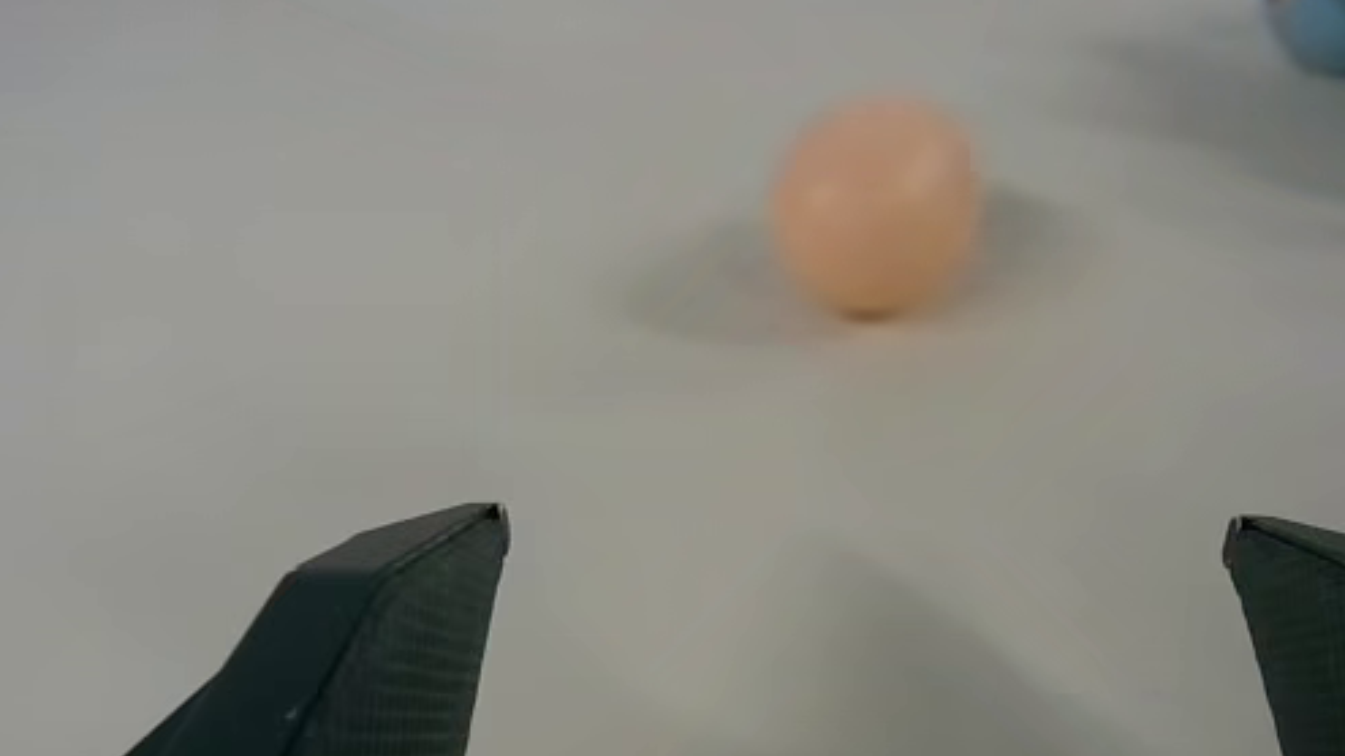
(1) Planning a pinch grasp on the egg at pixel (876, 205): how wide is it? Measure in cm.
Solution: approx. 4 centimetres
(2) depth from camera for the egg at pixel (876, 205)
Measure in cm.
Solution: approx. 20 centimetres
